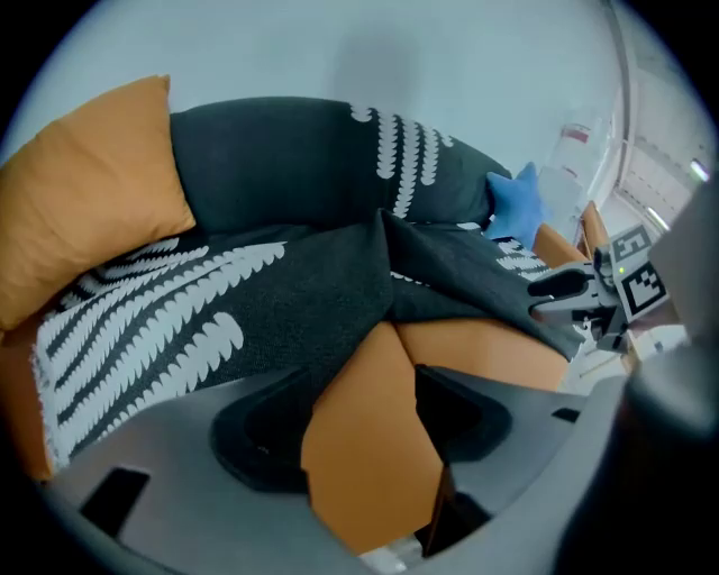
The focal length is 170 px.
the surface at (465, 224) depth value - 20.6 inches
the surface at (472, 195) z distance from camera - 18.4 inches
the surface at (413, 262) depth from viewpoint - 10.8 inches
the surface at (454, 365) camera range - 7.8 inches
